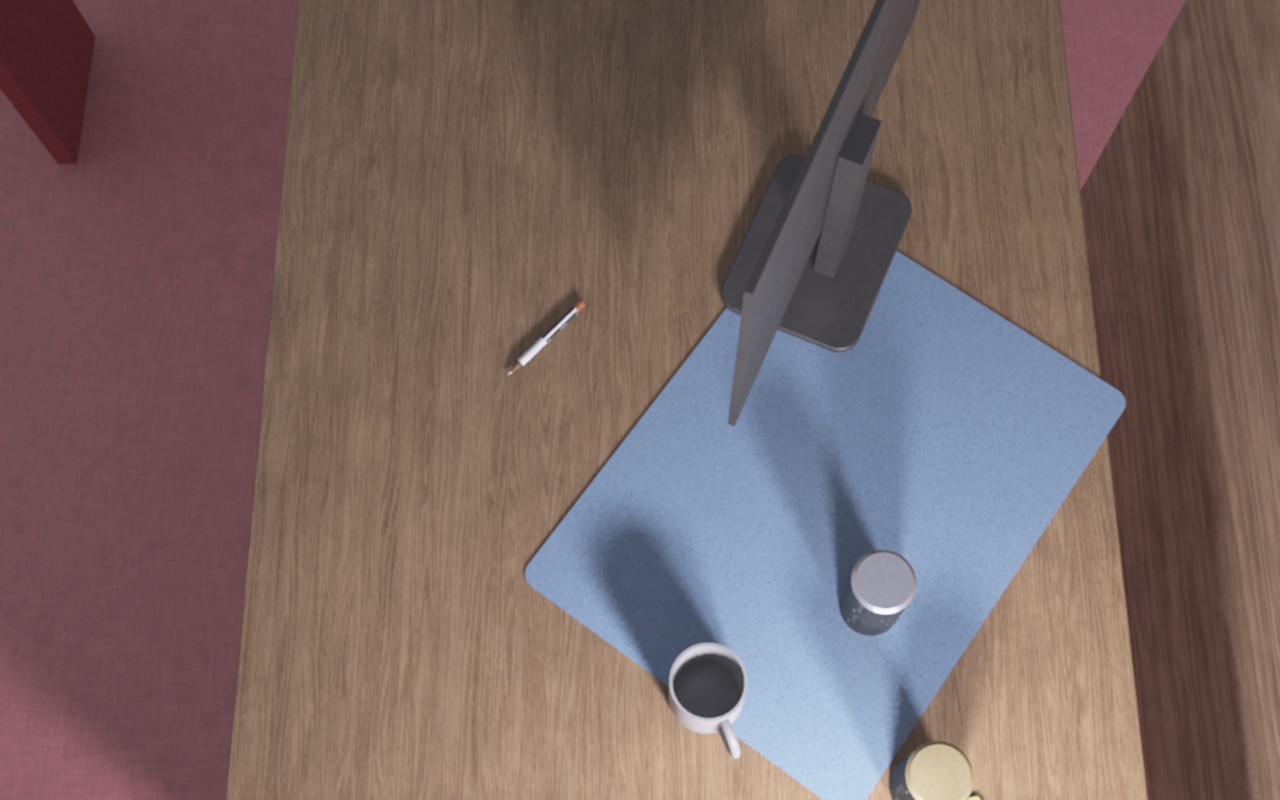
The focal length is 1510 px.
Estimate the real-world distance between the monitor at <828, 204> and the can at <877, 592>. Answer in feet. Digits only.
1.4
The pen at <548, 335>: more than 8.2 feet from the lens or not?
No.
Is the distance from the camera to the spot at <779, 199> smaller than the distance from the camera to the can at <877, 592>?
No.
